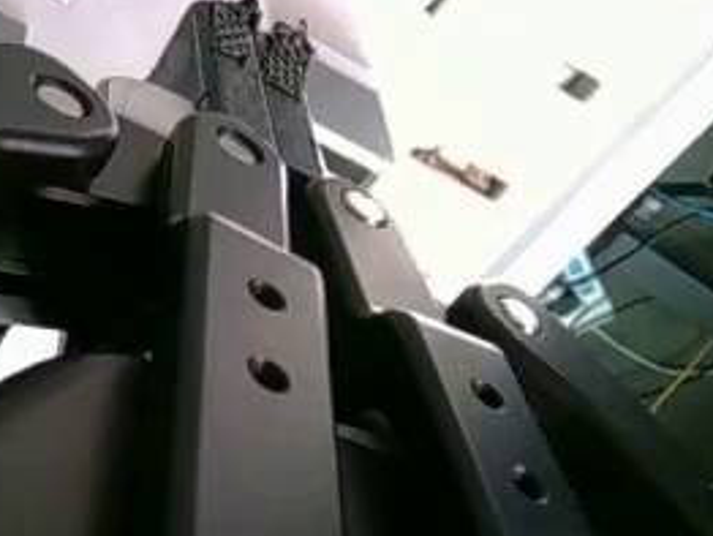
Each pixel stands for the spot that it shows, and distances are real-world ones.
the spot at pixel [600, 507] → the spot at pixel [534, 66] length: 22.7 centimeters
the spot at pixel [534, 66] depth (from camera): 32.8 centimeters
shallower of the spot at pixel [700, 25] and the spot at pixel [600, 507]: The spot at pixel [600, 507]
the spot at pixel [700, 25] → the spot at pixel [205, 221] length: 25.2 centimeters
camera-to-spot at pixel [673, 248] distance: 146.9 centimeters
